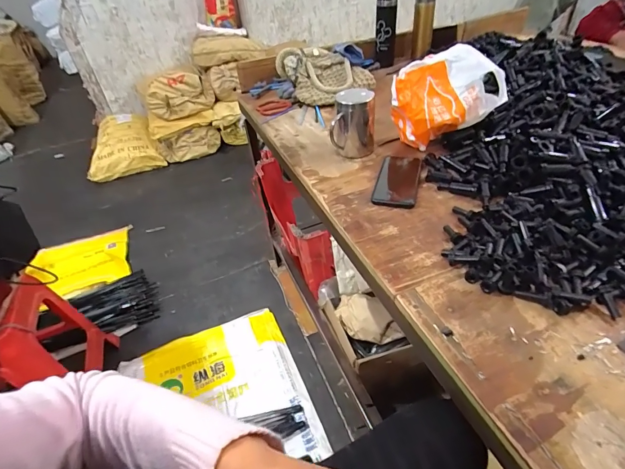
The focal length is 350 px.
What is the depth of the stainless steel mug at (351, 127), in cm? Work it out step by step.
Opposite edges: (352, 88), (351, 159)
Actual span ~ 14.6 cm
Apparent span = sqrt((352 - 351)**2 + (159 - 88)**2) = 71 px
Depth = focal length * actual span / apparent span = 350 * 14.6 / 71 = 72.0 cm
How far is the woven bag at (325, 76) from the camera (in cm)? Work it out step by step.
Opposite edges: (279, 76), (373, 76)
Actual span ~ 26.5 cm
Apparent span = 373 - 279 = 94 px
Depth = focal length * actual span / apparent span = 350 * 26.5 / 94 = 98.7 cm
